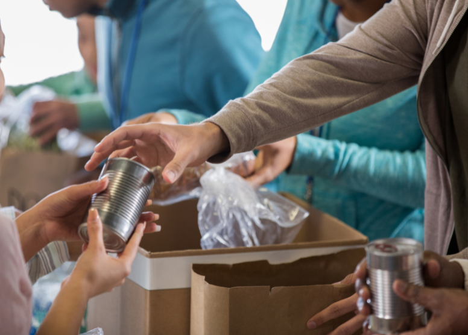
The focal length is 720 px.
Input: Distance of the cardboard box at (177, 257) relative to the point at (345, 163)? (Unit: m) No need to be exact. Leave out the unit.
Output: 0.5
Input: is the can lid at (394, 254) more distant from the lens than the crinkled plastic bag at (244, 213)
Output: no
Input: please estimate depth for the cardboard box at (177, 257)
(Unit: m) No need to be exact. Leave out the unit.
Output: 1.2
